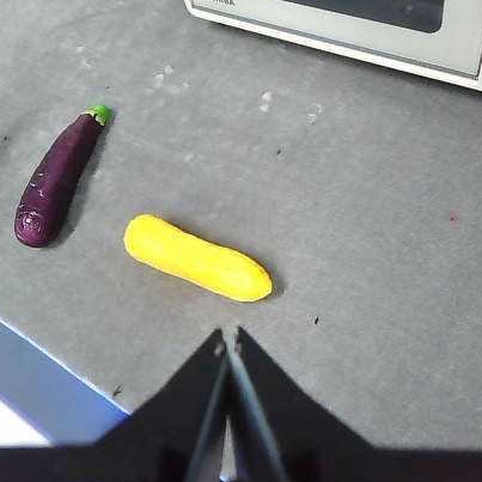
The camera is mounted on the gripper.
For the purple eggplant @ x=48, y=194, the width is 3.5 centimetres.
